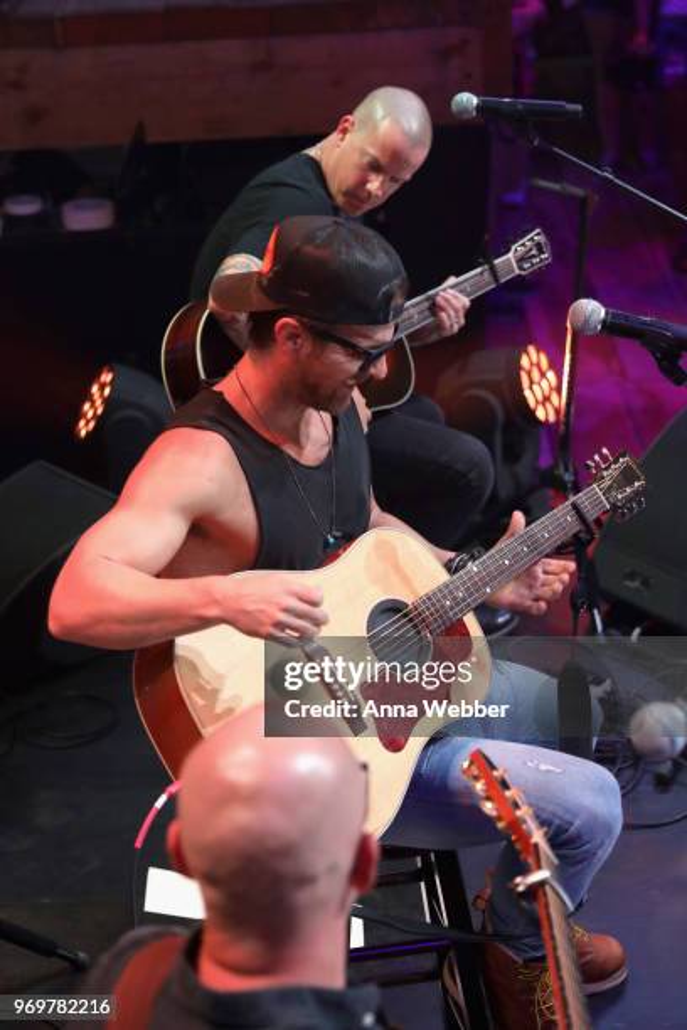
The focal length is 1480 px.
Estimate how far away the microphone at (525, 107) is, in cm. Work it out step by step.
Edges: (450, 105), (583, 107)
True size across the line of sight ~ 35.7 cm
Apparent size = sqrt((583 - 450)**2 + (107 - 105)**2) = 133 px
Distance = focal length * true size / apparent size = 1480 * 35.7 / 133 = 397.3 cm
